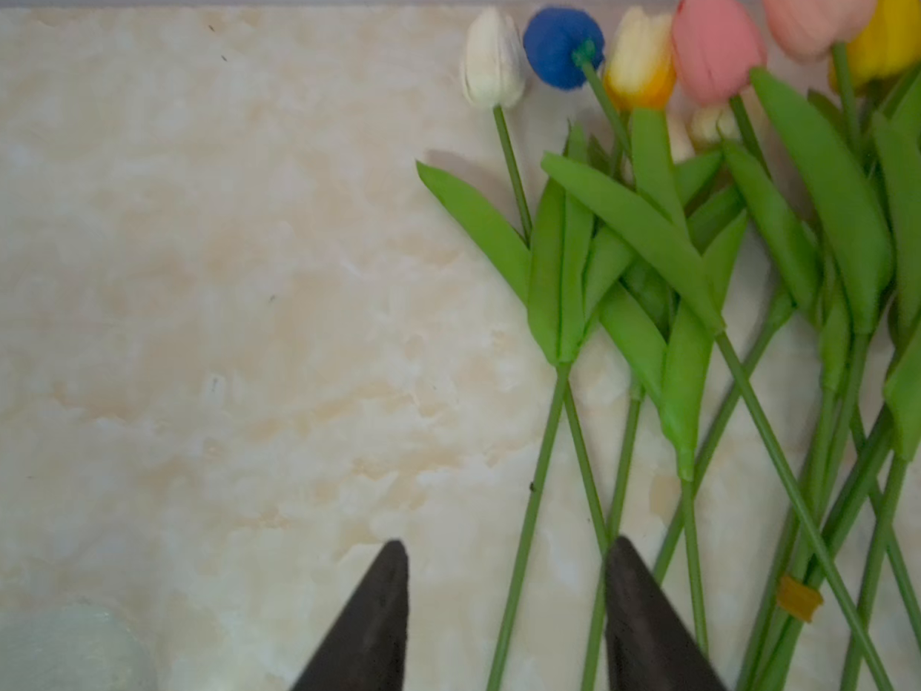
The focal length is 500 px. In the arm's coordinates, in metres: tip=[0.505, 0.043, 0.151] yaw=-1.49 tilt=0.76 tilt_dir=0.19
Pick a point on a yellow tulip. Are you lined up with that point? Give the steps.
Yellow tulip: pixel (641, 53)
Spot straight below the gripper: (529, 493)
Offset right in the picture ≈ 0.056 m
Offset up in the picture ≈ 0.177 m
Picture right, in the arm's axes = (cos(yaw), sin(yaw)) = (cos(-1.49), sin(-1.49)) = (0.081, -0.997)
Picture up, in the arm's axes = (-sin(yaw), cos(yaw)) = (0.997, 0.081)
Move = offset right · picture right + offset up · picture up = 0.056 · (0.081, -0.997) + 0.177 · (0.997, 0.081) = (0.181, -0.041) m
New position = tip + move = (0.505, 0.043) + (0.181, -0.041) = (0.686, 0.002) m
Length of the move = √(0.181² + (-0.041)²) = 0.186 m
Lined up (within 0.02 m)? 0.186 ≥ 0.02, so no
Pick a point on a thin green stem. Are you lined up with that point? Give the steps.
Thin green stem: pixel (562, 377)
Spot straight below the gripper: (529, 493)
Offset right in the picture ≈ 0.017 m
Offset up in the picture ≈ 0.046 m
Picture right, in the arm's axes = (cos(yaw), sin(yaw)) = (cos(-1.49), sin(-1.49)) = (0.081, -0.997)
Picture up, in the arm's axes = (-sin(yaw), cos(yaw)) = (0.997, 0.081)
Move = offset right · picture right + offset up · picture up = 0.017 · (0.081, -0.997) + 0.046 · (0.997, 0.081) = (0.047, -0.013) m
New position = tip + move = (0.505, 0.043) + (0.047, -0.013) = (0.552, 0.030) m
Length of the move = √(0.047² + (-0.013)²) = 0.049 m
Lined up (within 0.02 m)? 0.049 ≥ 0.02, so no
